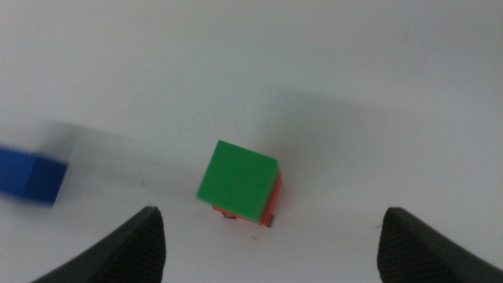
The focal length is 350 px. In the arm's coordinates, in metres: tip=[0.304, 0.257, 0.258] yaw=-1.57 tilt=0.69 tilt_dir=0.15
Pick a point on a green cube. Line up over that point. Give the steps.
Green cube: pixel (238, 180)
Where the gripper would land: (288, 254)
Offset right in the picture ≈ -0.034 m
Offset up in the picture ≈ 0.051 m
Picture right, in the arm's axes = (cos(yaw), sin(yaw)) = (cos(-1.57), sin(-1.57)) = (0.001, -1.000)
Picture up, in the arm's axes = (-sin(yaw), cos(yaw)) = (1.000, 0.001)
Move = offset right · picture right + offset up · picture up = -0.034 · (0.001, -1.000) + 0.051 · (1.000, 0.001) = (0.051, 0.034) m
Target = tip + move = (0.304, 0.257) + (0.051, 0.034) = (0.355, 0.291) m
Length of the move = √(0.051² + 0.034²) = 0.061 m
Already lined up (within 0.02 m)? 0.061 ≥ 0.02, so no
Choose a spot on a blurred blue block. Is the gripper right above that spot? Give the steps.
Blurred blue block: pixel (29, 176)
Where the gripper would land: (288, 254)
Offset right in the picture ≈ -0.252 m
Offset up in the picture ≈ 0.070 m
Picture right, in the arm's axes = (cos(yaw), sin(yaw)) = (cos(-1.57), sin(-1.57)) = (0.001, -1.000)
Picture up, in the arm's axes = (-sin(yaw), cos(yaw)) = (1.000, 0.001)
Move = offset right · picture right + offset up · picture up = -0.252 · (0.001, -1.000) + 0.070 · (1.000, 0.001) = (0.070, 0.252) m
Target = tip + move = (0.304, 0.257) + (0.070, 0.252) = (0.374, 0.509) m
Length of the move = √(0.070² + 0.252²) = 0.262 m
Lined up (within 0.02 m)? 0.262 ≥ 0.02, so no
